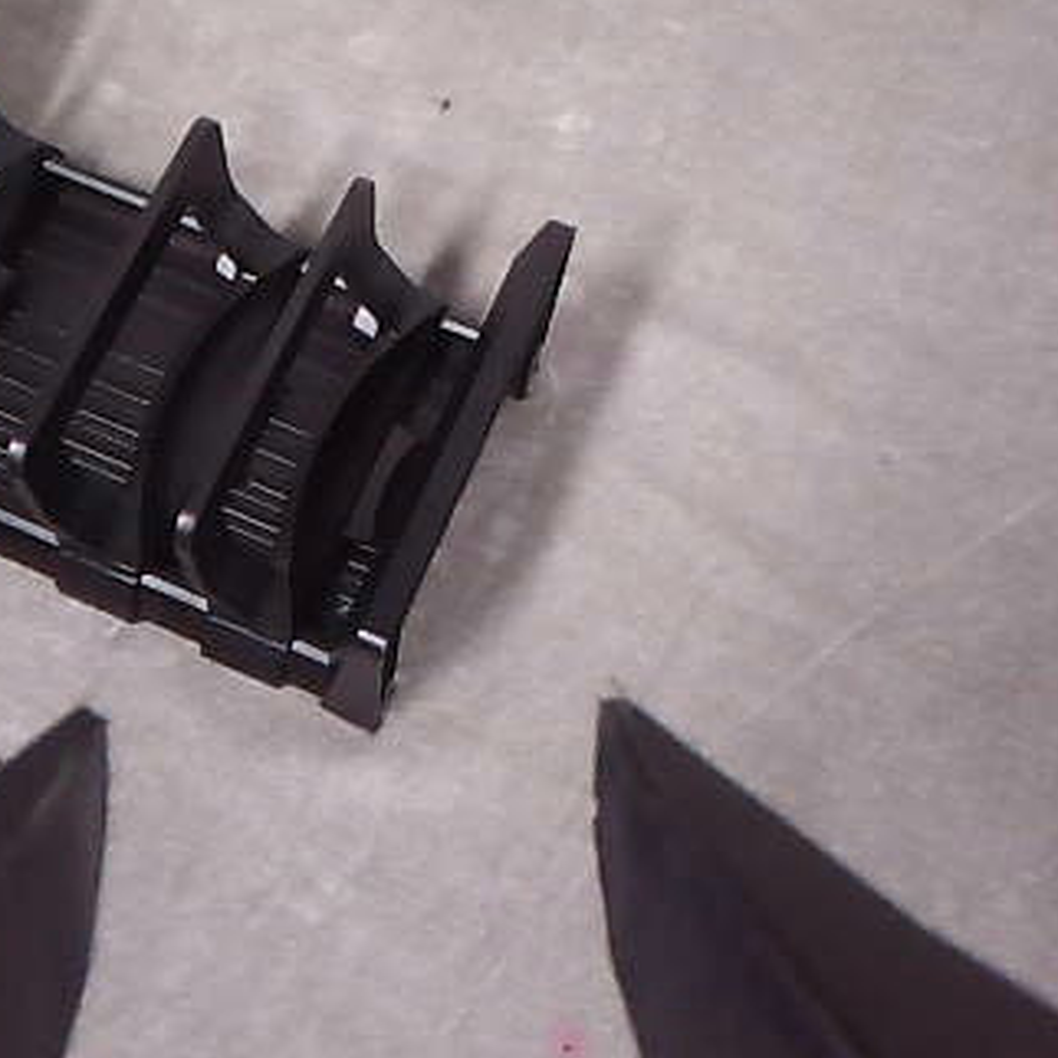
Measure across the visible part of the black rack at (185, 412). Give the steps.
True size ≈ 12.3 cm
Edges: (20, 557), (210, 124)
Size in pixels = √((210 - 20)² + (557 - 124)²) = 473 px
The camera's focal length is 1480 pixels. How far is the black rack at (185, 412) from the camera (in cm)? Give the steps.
Distance from the camera = focal length × true size / size in pixels = 1480 × 12.3 / 473 = 38.5 cm
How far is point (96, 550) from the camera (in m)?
0.372
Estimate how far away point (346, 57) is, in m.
0.471
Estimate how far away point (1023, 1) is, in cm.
48.0
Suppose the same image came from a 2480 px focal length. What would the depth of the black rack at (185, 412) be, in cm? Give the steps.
Distance from the camera = focal length × true size / size in pixels = 2480 × 12.3 / 473 = 64.5 cm
